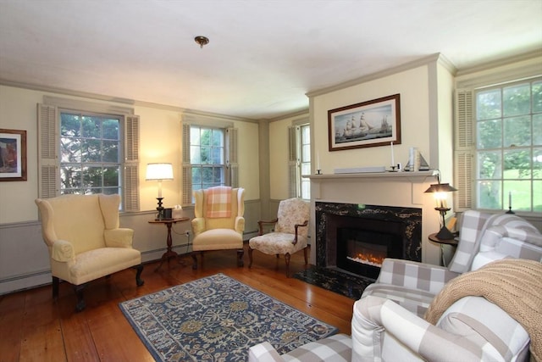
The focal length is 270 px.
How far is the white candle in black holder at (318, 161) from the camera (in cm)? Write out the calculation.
Opposite edges: (317, 151), (320, 174)
Physical span ≈ 32.0 cm
Span in the image = sqrt((320 - 317)^2 + (174 - 151)^2) = 23 px
Distance = focal length * physical span / span in the image = 270 * 32.0 / 23 = 375.7 cm
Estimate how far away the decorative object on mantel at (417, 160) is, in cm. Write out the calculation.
Opposite edges: (404, 169), (430, 169)
Physical span ≈ 26.0 cm
Span in the image = 430 - 404 = 26 px
Distance = focal length * physical span / span in the image = 270 * 26.0 / 26 = 270.0 cm
